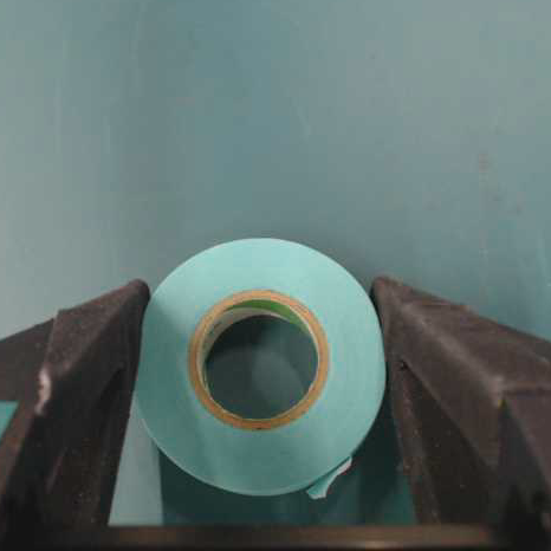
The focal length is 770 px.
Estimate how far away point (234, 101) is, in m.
0.19
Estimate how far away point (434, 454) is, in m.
0.12
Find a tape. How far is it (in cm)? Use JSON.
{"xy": [240, 279], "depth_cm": 15.2}
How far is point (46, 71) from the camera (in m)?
0.20
